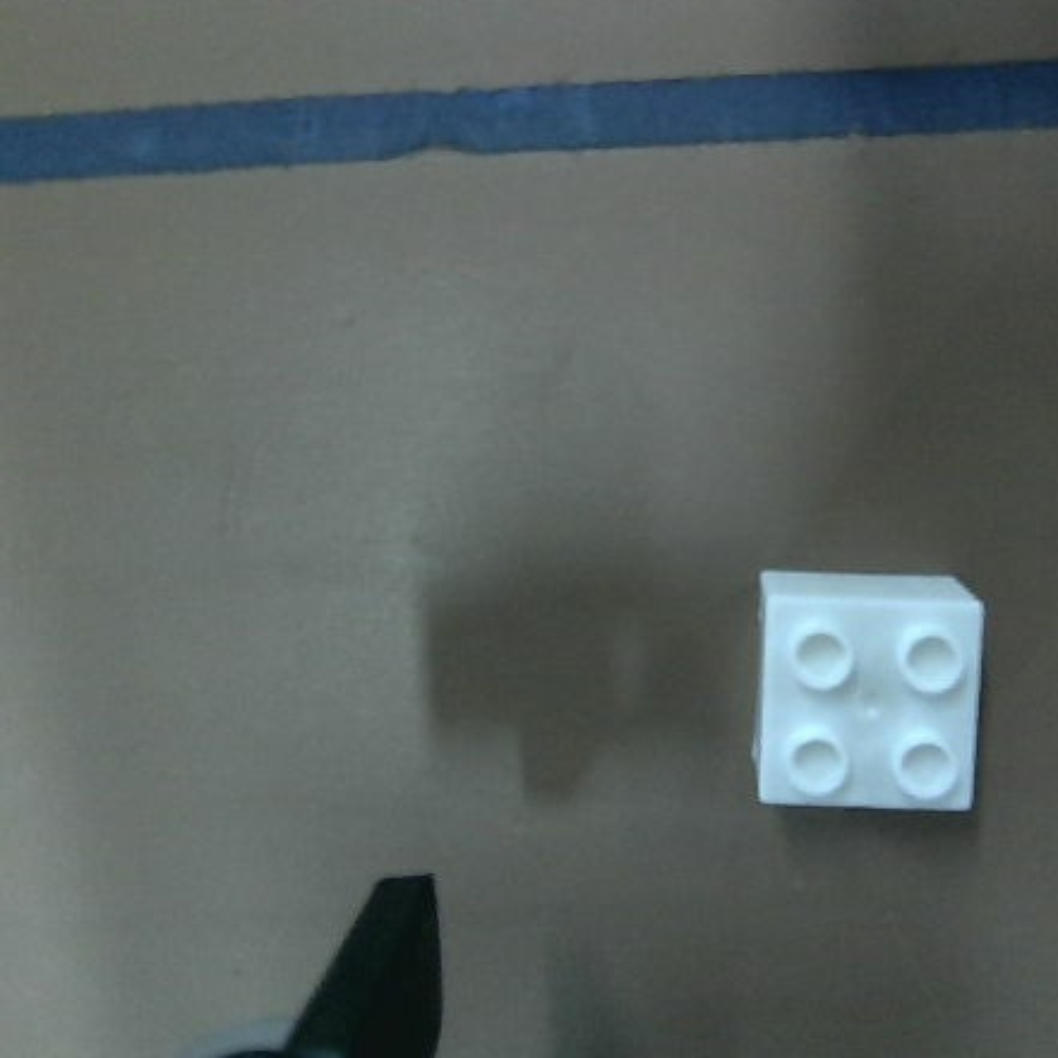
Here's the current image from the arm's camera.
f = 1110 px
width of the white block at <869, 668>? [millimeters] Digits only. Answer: 32
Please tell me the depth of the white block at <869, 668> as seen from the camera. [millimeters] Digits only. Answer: 168
